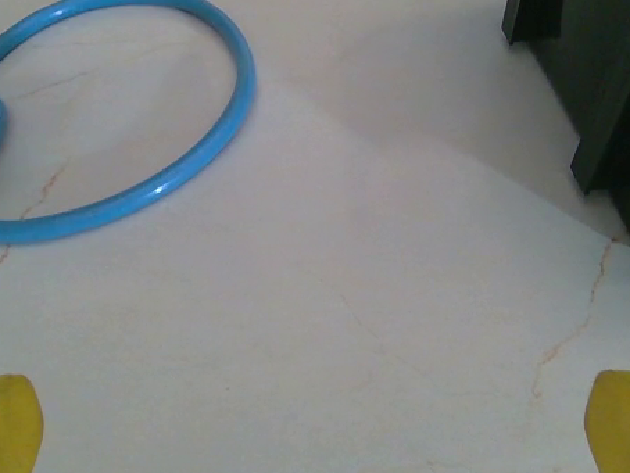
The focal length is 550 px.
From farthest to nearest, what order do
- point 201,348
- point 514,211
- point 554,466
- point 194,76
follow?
point 194,76, point 514,211, point 201,348, point 554,466

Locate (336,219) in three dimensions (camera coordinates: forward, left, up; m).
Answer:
(0.196, -0.008, 0.006)

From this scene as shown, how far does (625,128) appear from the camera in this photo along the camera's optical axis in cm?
16.4

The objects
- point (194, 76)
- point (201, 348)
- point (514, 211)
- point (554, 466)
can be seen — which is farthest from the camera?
point (194, 76)

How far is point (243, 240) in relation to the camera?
0.636ft

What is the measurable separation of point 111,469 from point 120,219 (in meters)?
0.089

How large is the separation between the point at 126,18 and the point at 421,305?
227 millimetres

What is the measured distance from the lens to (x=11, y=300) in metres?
0.186

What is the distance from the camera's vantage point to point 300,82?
0.801 feet

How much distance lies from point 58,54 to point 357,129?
0.166 meters

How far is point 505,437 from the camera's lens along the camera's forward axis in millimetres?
149

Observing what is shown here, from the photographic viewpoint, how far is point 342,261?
0.609 feet

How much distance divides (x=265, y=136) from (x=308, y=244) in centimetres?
5.9

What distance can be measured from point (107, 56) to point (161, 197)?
108 millimetres

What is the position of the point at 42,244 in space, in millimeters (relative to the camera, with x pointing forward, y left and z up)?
(199, 101, -3)

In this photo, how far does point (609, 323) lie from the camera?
16.6 cm

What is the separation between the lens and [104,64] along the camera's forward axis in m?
0.265

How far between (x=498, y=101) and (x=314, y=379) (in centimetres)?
14.0

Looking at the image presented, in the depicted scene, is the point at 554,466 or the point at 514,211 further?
the point at 514,211

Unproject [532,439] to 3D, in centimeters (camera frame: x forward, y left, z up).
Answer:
(14.8, -5.7, -5.3)

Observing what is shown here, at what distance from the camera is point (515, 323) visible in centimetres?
16.8

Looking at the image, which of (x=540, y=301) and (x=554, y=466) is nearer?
(x=554, y=466)
